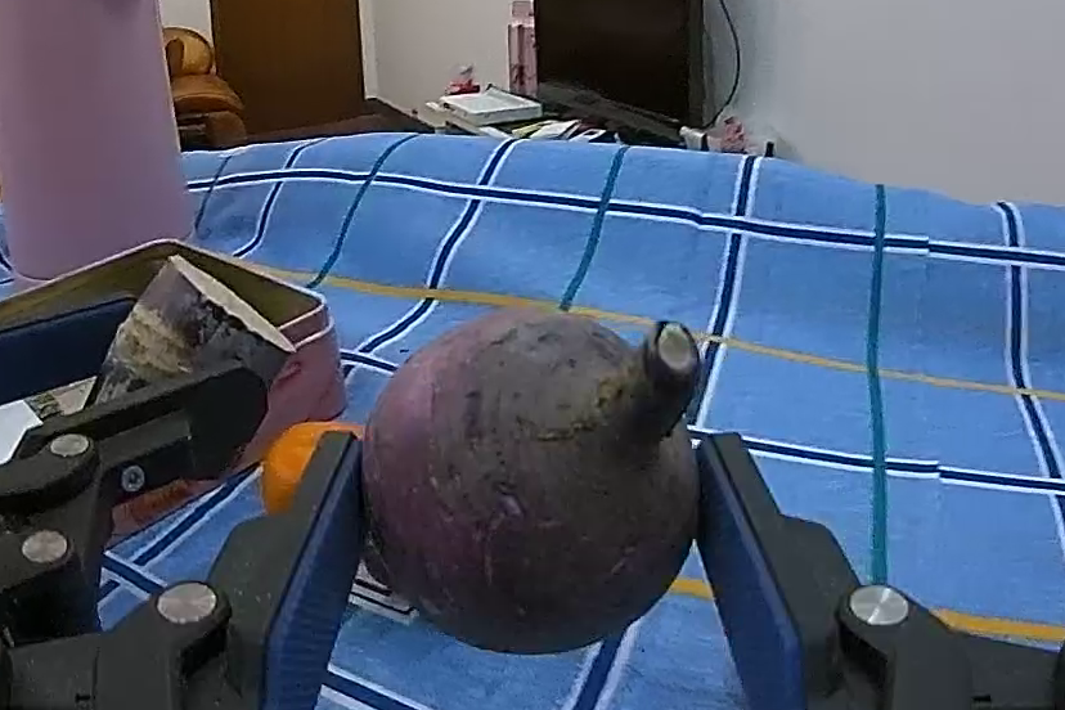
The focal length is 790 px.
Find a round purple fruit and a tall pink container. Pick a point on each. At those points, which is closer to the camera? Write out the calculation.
Round purple fruit: pixel (527, 472), depth ≈ 9.2 cm
Tall pink container: pixel (77, 107), depth ≈ 41.8 cm
Depths: 9.2 < 41.8
Closer to the camera: round purple fruit
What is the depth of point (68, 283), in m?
0.351
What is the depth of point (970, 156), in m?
1.315
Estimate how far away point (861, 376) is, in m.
0.334
